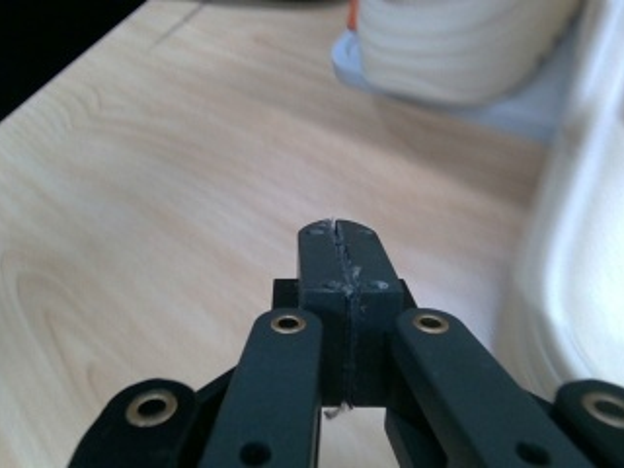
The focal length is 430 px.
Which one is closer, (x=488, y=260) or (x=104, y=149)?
(x=488, y=260)

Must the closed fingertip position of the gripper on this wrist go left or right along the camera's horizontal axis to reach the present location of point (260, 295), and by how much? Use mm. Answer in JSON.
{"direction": "left", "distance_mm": 29}

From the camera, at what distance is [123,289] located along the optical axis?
21.6 centimetres

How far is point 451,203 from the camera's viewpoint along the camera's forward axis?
0.630ft

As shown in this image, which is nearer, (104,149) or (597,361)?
(597,361)

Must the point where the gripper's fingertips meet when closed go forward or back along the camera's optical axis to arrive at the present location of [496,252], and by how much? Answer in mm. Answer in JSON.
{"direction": "forward", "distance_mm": 62}

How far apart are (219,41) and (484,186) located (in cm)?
23.3

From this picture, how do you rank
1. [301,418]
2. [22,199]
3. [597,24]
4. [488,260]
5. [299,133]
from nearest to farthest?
[301,418]
[597,24]
[488,260]
[299,133]
[22,199]

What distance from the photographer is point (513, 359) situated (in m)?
0.151

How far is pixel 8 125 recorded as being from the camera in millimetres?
341

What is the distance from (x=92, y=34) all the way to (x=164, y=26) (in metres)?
0.087

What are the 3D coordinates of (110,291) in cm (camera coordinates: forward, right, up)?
(21.7, -10.5, -3.0)

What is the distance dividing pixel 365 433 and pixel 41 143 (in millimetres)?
309

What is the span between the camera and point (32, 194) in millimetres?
281

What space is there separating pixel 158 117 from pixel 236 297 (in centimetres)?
16.0

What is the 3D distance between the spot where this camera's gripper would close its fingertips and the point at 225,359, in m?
0.093

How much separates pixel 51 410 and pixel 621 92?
25.9 cm

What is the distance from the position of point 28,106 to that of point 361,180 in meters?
0.309

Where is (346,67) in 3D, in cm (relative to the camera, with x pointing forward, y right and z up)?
(24.7, 2.0, 9.7)

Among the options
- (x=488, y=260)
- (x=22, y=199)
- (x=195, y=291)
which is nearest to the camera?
(x=488, y=260)

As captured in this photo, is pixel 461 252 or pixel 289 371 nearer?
pixel 289 371

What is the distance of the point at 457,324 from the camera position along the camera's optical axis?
0.074 m

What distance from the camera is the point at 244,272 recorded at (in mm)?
202

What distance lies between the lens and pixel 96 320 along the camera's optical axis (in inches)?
8.24

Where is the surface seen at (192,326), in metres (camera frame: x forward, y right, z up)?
(0.193, -0.055, -0.043)

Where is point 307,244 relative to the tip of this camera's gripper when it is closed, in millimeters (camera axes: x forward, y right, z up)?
(-17, -7, 4)

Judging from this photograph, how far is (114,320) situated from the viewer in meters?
0.206
